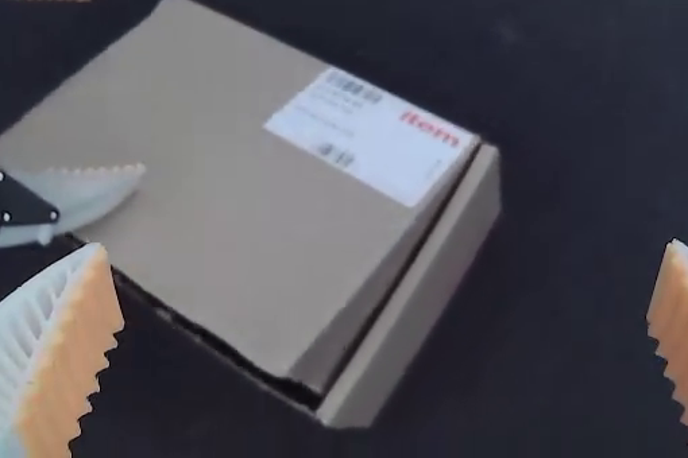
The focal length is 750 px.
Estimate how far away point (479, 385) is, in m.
0.339
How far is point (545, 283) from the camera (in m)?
0.353
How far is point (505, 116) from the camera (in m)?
0.390
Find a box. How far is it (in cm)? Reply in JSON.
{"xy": [308, 218], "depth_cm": 28.8}
